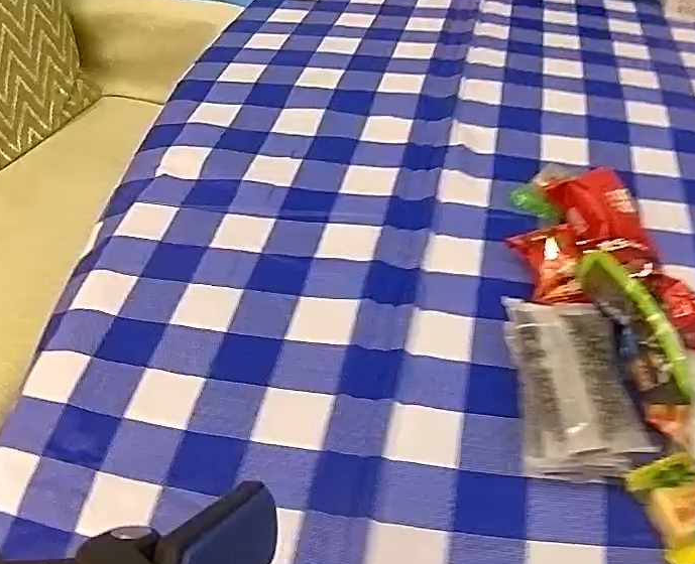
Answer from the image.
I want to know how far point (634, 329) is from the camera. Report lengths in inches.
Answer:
11.3 inches
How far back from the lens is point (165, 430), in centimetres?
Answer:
29.2 centimetres
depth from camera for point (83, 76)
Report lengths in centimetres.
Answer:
115.5 centimetres
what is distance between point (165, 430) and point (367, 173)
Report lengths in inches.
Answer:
7.5 inches
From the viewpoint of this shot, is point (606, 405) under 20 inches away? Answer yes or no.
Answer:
yes
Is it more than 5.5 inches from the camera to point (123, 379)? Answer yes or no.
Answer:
yes
